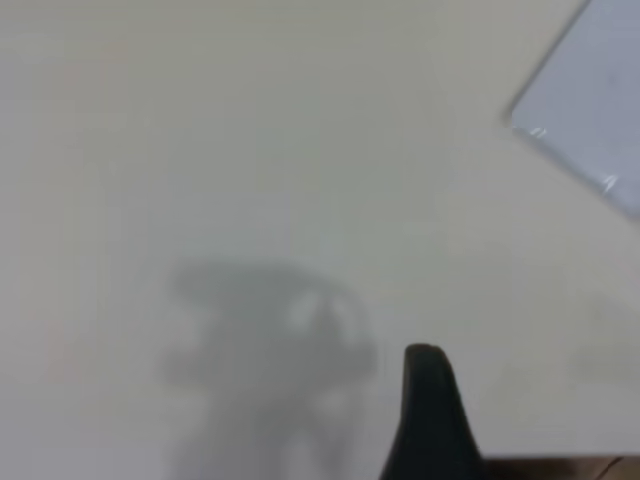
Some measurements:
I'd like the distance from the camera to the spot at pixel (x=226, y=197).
49.3 centimeters

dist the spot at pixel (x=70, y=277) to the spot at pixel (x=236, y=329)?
13.3 centimeters

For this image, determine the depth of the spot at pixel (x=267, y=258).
49.2 centimeters

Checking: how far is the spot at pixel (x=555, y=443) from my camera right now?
50.4 centimeters

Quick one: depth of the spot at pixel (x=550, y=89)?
52.3 centimeters

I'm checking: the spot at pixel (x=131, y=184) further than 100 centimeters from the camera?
Nope

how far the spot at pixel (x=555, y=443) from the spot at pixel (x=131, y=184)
40.1 centimeters

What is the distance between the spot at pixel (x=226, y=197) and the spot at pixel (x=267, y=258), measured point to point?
5.9 centimeters

